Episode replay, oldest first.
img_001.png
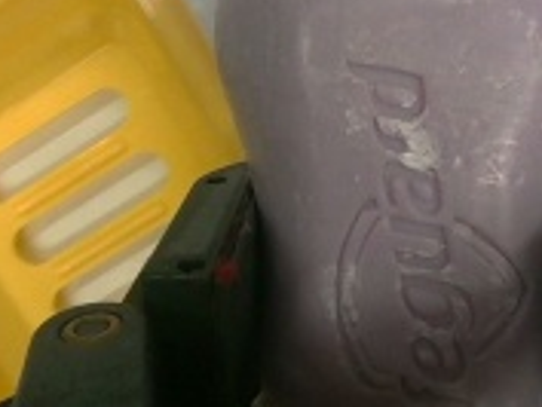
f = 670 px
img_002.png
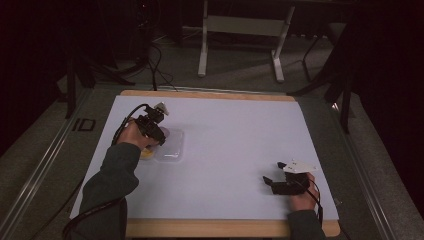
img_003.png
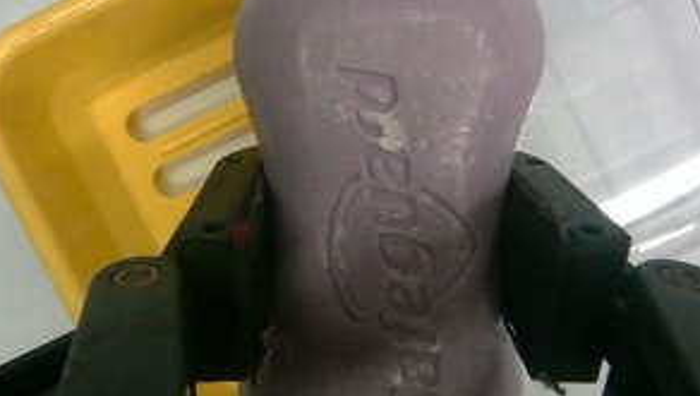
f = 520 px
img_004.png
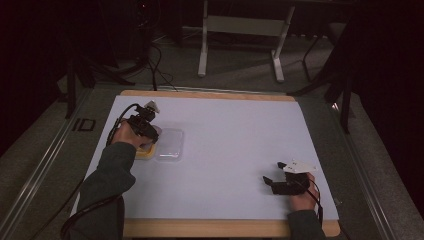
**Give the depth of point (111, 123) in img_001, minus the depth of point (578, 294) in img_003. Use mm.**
88 mm

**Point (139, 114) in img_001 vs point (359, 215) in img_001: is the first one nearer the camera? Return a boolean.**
false

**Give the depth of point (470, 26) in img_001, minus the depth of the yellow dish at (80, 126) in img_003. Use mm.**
-74 mm

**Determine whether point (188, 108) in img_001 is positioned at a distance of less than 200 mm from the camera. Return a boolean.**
true

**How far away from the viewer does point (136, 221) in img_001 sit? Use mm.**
162 mm

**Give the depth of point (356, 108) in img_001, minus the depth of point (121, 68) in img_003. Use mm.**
-71 mm

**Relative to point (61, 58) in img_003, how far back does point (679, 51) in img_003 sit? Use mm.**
29 mm

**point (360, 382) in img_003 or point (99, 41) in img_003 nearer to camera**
point (360, 382) in img_003

